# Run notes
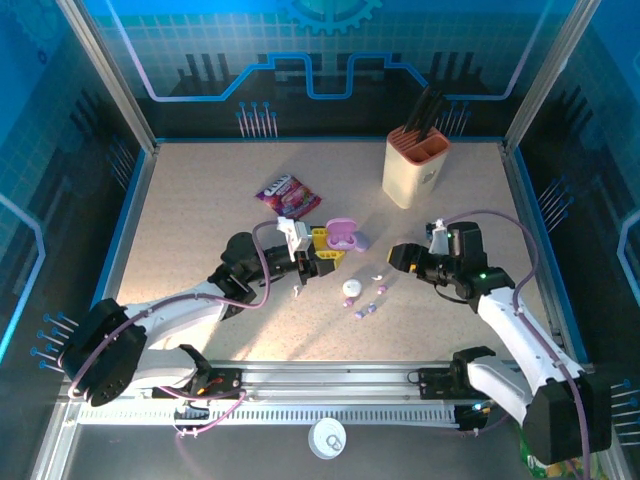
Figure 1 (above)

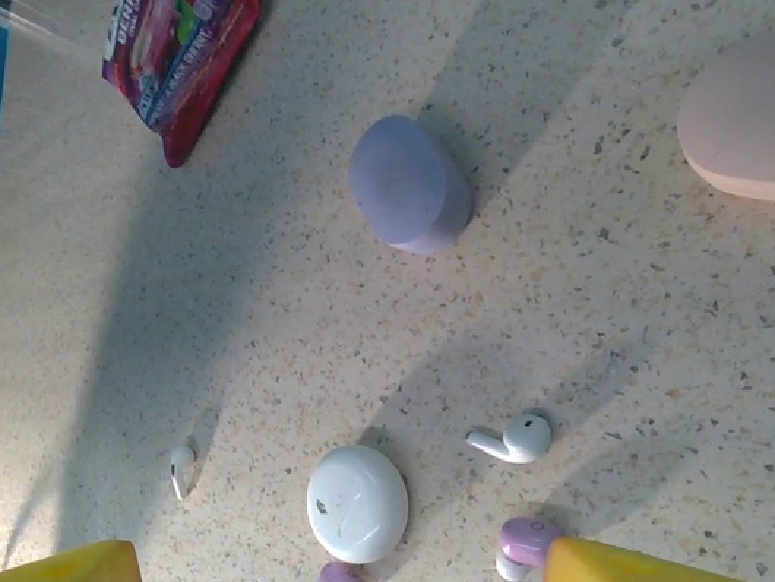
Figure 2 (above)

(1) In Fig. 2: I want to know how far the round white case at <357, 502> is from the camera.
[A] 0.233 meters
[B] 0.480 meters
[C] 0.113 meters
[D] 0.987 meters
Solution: [A]
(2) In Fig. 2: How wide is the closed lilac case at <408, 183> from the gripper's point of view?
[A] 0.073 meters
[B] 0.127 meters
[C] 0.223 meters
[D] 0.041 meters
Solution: [D]
